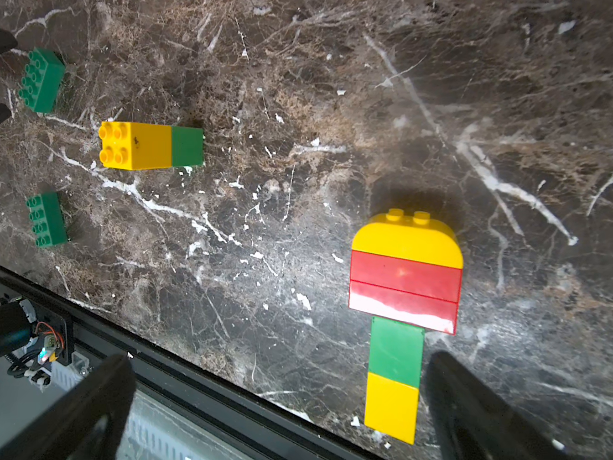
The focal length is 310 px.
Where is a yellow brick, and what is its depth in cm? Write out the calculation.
Position in the image: (392, 398)
Opposite edges: (388, 434), (393, 381)
Size in the image = sqrt((393 - 388)^2 + (434 - 381)^2) = 53 px
Physical size ≈ 3.6 cm
Depth = focal length * physical size / size in the image = 310 * 3.6 / 53 = 21.1 cm
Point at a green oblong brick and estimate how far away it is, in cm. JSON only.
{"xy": [188, 155], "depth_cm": 26.8}
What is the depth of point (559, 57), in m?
0.169
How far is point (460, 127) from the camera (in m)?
0.194
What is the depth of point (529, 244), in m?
0.185
